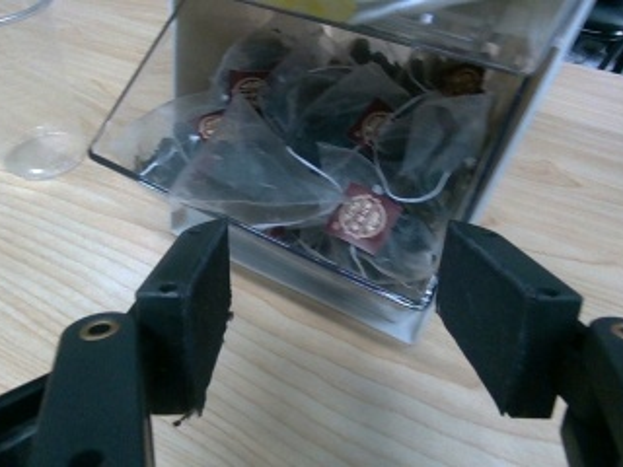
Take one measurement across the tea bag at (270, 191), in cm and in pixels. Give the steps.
Actual span: about 4.8 cm
Edges: (204, 146), (313, 221)
Apparent span = sqrt((313 - 204)^2 + (221 - 146)^2) = 132 px
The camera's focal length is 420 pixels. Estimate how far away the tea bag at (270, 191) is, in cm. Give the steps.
Distance from the camera = focal length * actual span / apparent span = 420 * 4.8 / 132 = 15.3 cm
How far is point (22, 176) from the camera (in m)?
0.249
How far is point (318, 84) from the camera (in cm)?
16.4
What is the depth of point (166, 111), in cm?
17.0
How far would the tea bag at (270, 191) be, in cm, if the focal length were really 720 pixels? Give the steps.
Distance from the camera = focal length * actual span / apparent span = 720 * 4.8 / 132 = 26.2 cm
